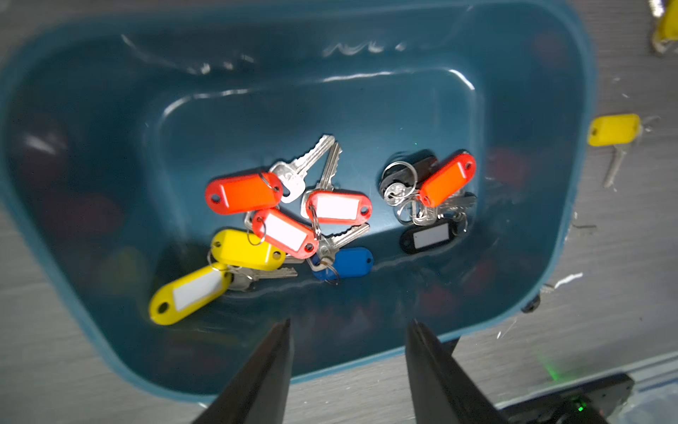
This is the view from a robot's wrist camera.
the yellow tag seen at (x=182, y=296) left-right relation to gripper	left
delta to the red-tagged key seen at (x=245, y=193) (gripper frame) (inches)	2.4 to the left; 1.1 up; 2.9 forward
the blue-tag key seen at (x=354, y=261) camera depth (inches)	7.0
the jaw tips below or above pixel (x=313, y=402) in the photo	above
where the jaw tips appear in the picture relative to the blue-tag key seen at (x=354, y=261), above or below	below
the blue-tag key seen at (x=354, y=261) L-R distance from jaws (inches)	0.4 to the right
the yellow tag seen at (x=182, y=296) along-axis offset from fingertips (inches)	1.6
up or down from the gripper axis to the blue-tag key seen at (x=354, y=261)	down
